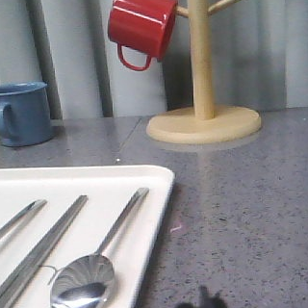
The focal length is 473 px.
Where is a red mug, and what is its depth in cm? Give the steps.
Location: (141, 23)
Opposite edges: (107, 21), (169, 39)
Size in pixels = sqrt((169 - 107)^2 + (39 - 21)^2) = 65 px
Physical size ≈ 7.4 cm
Depth = focal length * physical size / size in pixels = 473 * 7.4 / 65 = 53.8 cm
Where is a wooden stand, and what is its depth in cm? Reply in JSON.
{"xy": [203, 118], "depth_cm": 60.9}
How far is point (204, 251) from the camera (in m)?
0.326
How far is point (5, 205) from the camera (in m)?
0.419
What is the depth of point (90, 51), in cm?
68.8
